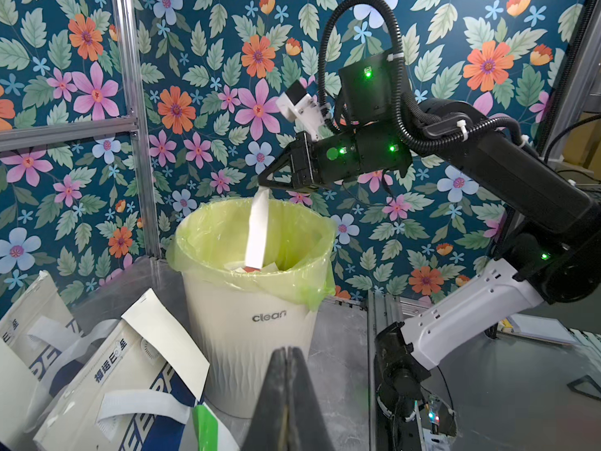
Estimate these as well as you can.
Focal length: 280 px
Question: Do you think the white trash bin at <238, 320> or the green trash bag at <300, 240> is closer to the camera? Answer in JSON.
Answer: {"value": "white trash bin"}

